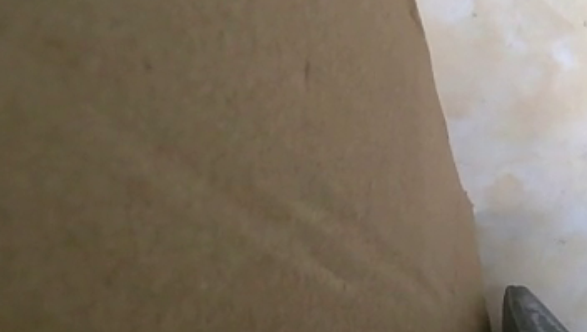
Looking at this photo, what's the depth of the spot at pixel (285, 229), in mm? 74mm
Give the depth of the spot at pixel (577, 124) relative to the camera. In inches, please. 6.1in
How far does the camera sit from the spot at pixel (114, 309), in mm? 53mm
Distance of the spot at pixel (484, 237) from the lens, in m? 0.153m
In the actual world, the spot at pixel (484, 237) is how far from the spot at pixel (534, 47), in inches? 1.9in
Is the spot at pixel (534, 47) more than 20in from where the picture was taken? No
